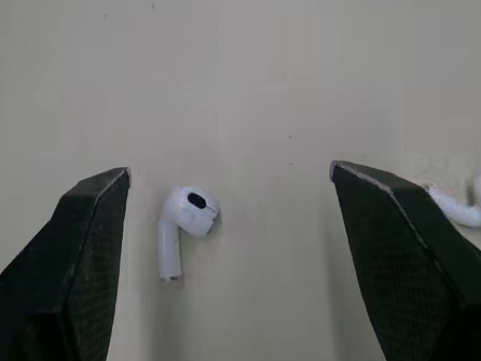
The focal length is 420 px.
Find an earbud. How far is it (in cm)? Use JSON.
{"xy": [191, 209], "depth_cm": 13.3}
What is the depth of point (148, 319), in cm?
13.3
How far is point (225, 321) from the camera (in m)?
0.131
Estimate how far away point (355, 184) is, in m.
0.092
